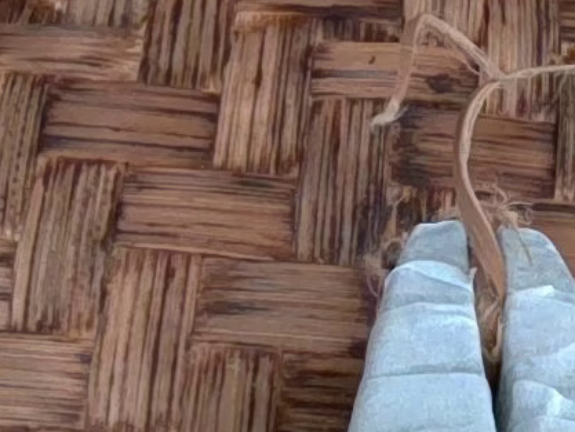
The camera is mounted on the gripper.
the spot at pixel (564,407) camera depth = 3.7 in
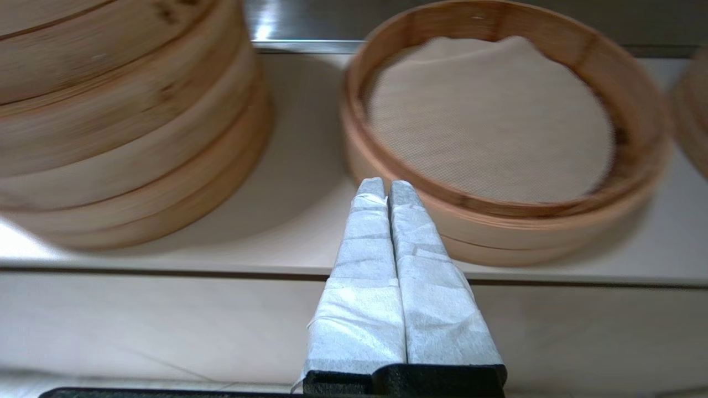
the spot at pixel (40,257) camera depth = 12.2 in
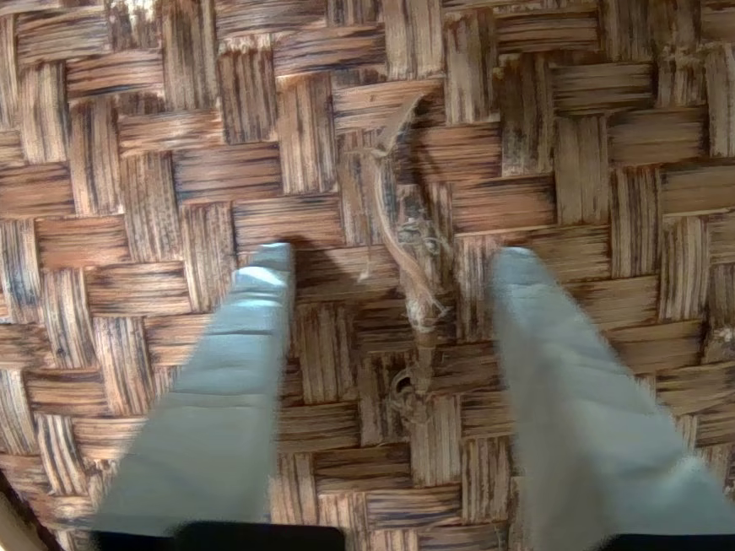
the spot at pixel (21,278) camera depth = 5.4 in
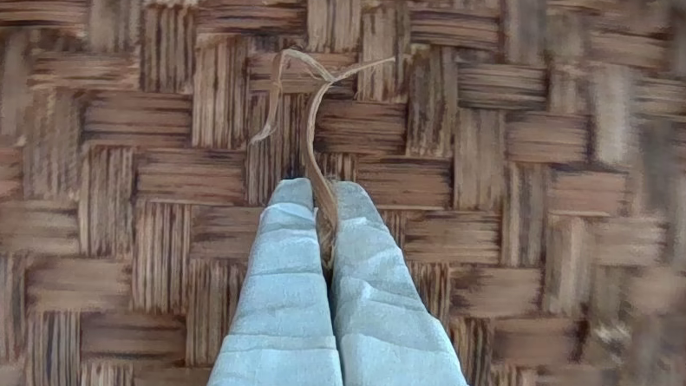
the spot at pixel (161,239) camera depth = 6.2 in
